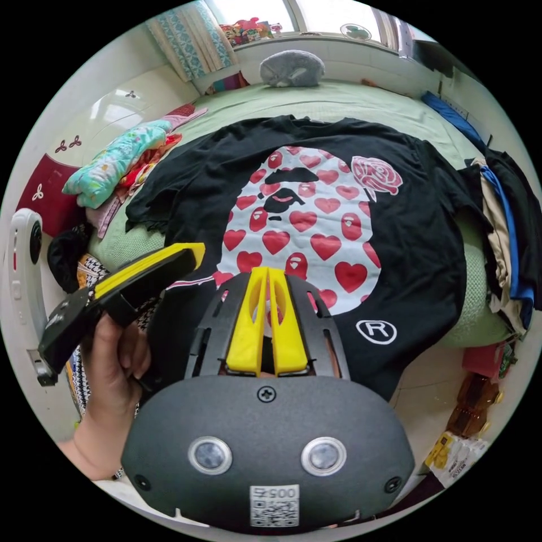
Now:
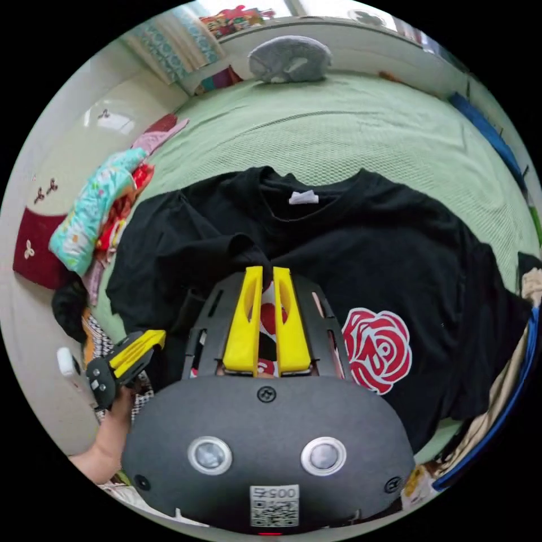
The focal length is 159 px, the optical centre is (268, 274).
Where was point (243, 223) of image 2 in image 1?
[279, 135]
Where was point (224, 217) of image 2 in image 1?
[265, 134]
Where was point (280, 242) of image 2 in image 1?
[305, 137]
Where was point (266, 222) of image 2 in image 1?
[295, 132]
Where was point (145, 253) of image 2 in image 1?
[192, 159]
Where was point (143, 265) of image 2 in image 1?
[189, 165]
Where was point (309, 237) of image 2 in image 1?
[320, 136]
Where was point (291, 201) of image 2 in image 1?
[309, 122]
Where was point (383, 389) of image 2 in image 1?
[392, 191]
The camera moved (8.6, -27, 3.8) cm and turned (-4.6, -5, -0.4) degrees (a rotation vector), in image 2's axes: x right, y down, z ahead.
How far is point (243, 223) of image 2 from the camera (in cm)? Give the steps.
Same point in image 1: (279, 135)
Lens distortion: too large to triangulate
Estimated depth ≈ 21.7 cm
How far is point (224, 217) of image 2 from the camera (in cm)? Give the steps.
Same point in image 1: (265, 134)
Lens distortion: too large to triangulate
Estimated depth ≈ 22.9 cm
